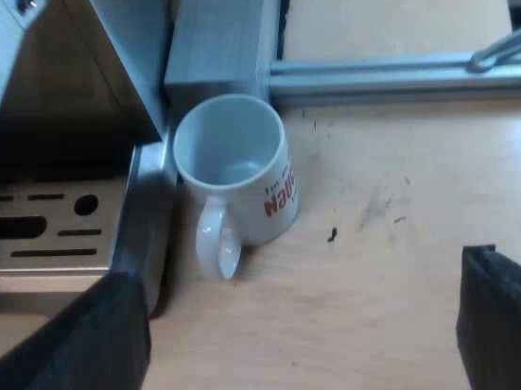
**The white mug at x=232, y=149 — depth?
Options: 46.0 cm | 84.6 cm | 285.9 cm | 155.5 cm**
46.0 cm

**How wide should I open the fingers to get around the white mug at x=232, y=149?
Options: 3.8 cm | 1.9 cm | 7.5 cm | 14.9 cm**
7.5 cm

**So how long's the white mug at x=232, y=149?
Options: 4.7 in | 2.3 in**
4.7 in

